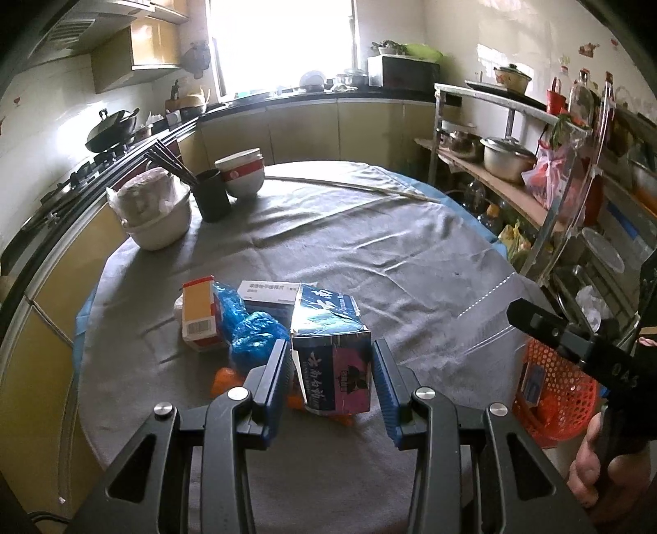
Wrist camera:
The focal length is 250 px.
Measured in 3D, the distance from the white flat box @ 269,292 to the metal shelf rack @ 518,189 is 84.4 centimeters.
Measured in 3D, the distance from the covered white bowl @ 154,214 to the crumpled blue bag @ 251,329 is 35.6 centimeters.
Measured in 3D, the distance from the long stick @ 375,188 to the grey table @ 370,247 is 22.5 centimeters.
